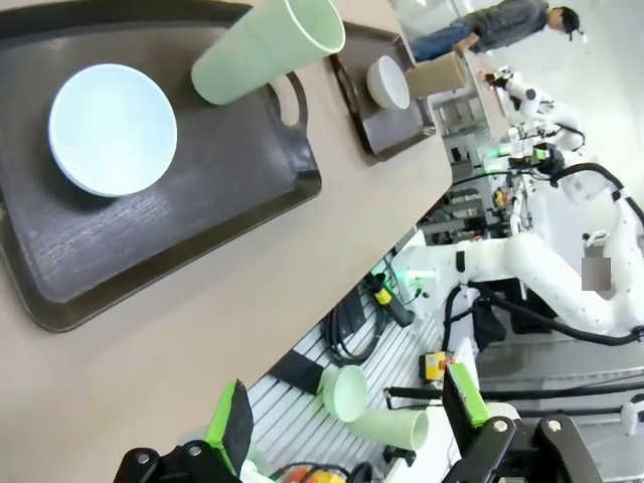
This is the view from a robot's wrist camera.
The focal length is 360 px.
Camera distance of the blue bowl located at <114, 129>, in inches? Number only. 10.8
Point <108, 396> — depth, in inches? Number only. 10.8
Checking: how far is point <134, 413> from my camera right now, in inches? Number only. 11.6
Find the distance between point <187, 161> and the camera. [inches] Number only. 14.8
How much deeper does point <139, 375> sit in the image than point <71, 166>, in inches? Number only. 2.5
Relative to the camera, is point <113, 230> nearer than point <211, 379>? yes
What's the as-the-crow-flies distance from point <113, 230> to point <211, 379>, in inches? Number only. 7.8
